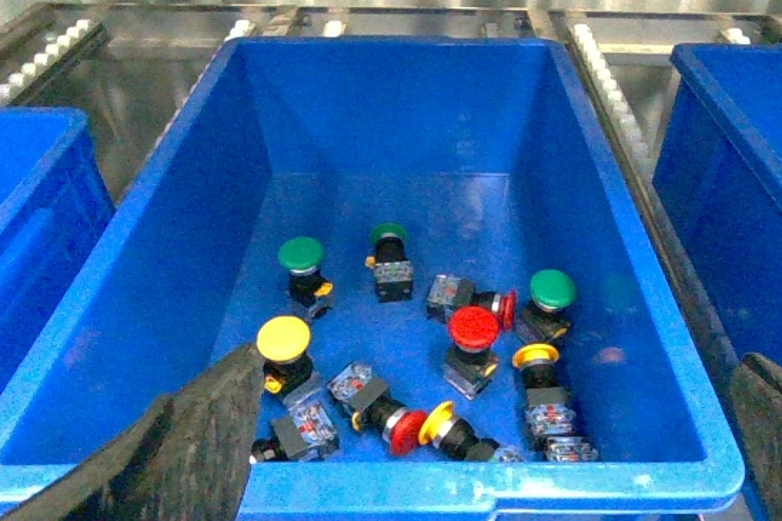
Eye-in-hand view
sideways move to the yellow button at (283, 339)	Left: 12.4 cm.
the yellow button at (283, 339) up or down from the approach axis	Down.
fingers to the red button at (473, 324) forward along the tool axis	27.7 cm.
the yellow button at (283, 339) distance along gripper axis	25.3 cm.
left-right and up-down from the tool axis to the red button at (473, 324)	Right: 1.9 cm and down: 21.2 cm.
